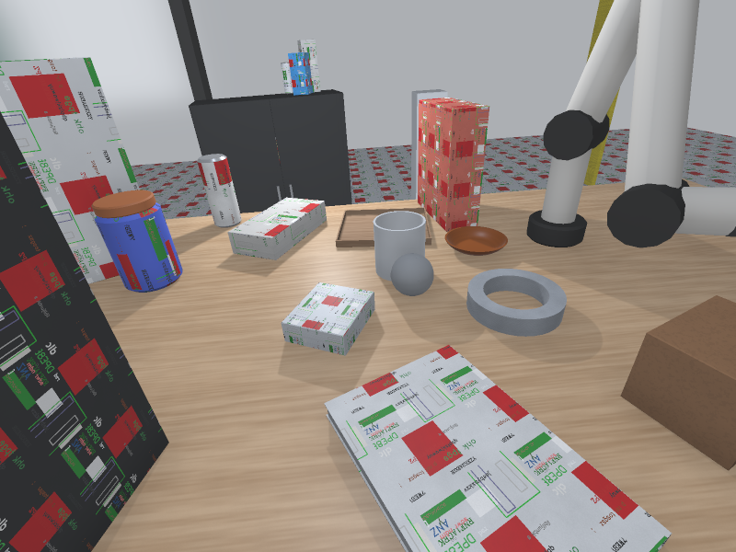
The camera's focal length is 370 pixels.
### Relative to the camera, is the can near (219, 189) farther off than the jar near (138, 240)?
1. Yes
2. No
1

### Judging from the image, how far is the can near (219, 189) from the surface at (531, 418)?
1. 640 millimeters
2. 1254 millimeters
1

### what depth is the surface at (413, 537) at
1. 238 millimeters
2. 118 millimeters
1

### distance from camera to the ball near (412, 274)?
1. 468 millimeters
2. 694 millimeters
1

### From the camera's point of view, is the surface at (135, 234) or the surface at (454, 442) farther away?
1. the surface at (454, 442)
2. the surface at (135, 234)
2

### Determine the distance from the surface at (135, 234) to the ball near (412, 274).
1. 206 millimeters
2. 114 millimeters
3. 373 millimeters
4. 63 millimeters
3

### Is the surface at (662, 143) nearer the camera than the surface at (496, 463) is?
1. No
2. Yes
1

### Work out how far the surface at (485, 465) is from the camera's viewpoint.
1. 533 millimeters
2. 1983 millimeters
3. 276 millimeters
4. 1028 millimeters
3

